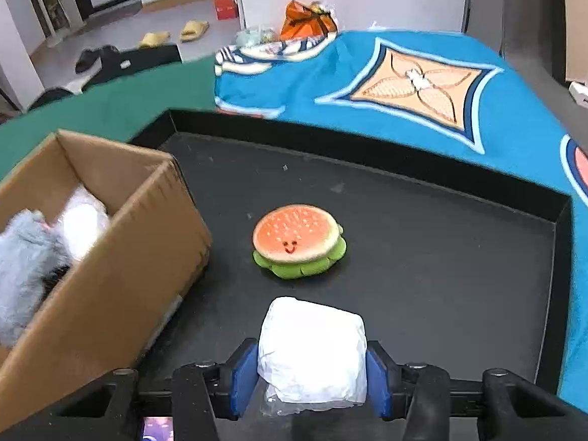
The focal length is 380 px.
Input: If you covered the left half of this photo with your hand, would most of the black tray at pixel (453, 271) still be visible? Answer in JSON.
Output: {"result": "yes"}
Input: Which half of the photo could you skip when looking for the part of the black tray at pixel (453, 271), right or left? Answer in JSON.
Output: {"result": "left"}
